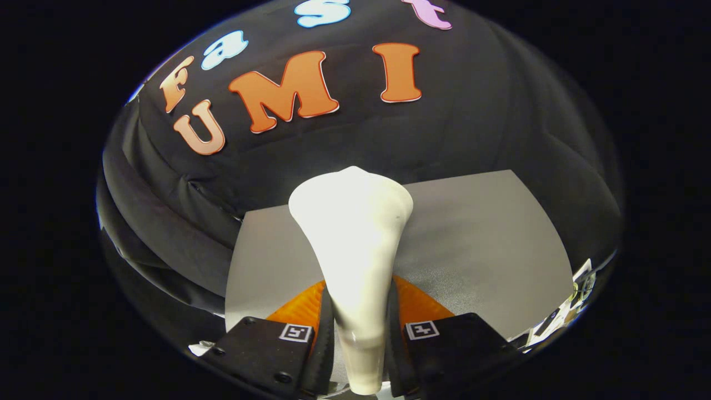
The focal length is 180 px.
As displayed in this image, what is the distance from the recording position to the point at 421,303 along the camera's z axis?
92 millimetres

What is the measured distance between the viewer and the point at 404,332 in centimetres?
6.1

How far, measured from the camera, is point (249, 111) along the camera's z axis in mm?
505

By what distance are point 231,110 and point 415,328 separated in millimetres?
848

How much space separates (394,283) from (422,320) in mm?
52

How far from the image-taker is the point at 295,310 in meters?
0.08

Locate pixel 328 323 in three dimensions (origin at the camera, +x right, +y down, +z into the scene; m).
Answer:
(-0.018, 0.077, 0.075)

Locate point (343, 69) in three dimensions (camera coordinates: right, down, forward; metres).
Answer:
(-0.062, -0.538, 0.455)

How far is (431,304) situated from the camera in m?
0.09

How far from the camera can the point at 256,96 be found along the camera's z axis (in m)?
0.47

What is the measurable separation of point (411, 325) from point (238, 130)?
83.9 centimetres

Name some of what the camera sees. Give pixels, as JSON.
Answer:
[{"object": "glossy cream-white plastic garment steamer", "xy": [353, 244]}, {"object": "flat grey tabletop", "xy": [477, 244]}]

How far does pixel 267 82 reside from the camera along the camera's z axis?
0.43 meters

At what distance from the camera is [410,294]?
107 mm
